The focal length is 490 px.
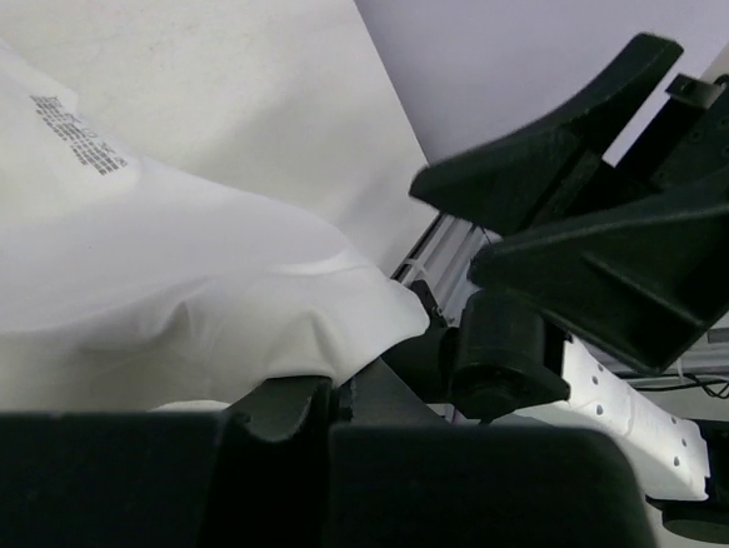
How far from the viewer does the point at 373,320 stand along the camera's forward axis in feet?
0.42

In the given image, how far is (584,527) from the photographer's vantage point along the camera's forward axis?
0.03 metres

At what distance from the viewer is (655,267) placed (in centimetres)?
15.4

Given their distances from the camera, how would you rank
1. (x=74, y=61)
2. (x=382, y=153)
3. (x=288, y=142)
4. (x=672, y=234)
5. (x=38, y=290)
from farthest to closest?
(x=382, y=153) → (x=288, y=142) → (x=74, y=61) → (x=38, y=290) → (x=672, y=234)

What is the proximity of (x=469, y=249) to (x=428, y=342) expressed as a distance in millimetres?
246

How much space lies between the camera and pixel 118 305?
0.17 metres

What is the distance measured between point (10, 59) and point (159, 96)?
0.09 metres

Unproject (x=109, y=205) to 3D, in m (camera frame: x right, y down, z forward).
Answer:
(-0.104, -0.028, 0.198)

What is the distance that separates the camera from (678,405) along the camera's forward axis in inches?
21.92

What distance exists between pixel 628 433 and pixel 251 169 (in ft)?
1.12

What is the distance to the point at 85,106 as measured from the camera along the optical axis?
0.27 metres

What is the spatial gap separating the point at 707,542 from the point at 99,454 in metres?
0.58

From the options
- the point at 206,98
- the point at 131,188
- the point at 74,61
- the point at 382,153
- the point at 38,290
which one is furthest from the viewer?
the point at 382,153

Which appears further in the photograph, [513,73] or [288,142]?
[513,73]

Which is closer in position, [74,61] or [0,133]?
[0,133]

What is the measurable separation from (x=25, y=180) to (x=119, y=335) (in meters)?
0.07

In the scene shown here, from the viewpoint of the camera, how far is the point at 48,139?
7.75 inches

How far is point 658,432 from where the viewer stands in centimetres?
39.0

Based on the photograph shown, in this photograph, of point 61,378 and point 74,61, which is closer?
point 61,378

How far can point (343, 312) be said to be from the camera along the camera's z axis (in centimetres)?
12.5

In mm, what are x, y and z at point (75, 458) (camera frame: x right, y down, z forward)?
(-19, 12, 32)

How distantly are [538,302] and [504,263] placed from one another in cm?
2.2

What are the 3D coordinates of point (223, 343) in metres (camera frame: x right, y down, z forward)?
(-0.040, 0.020, 0.138)
